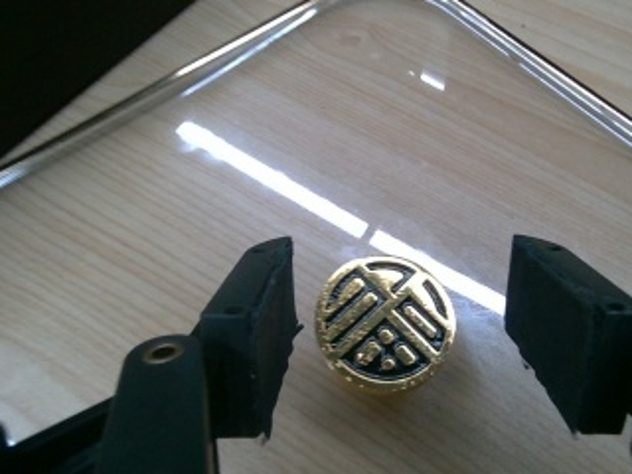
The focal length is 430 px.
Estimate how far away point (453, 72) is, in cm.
17.7
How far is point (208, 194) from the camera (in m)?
0.148
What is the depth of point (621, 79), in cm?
17.8
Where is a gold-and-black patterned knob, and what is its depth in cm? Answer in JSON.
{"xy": [384, 311], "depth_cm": 12.2}
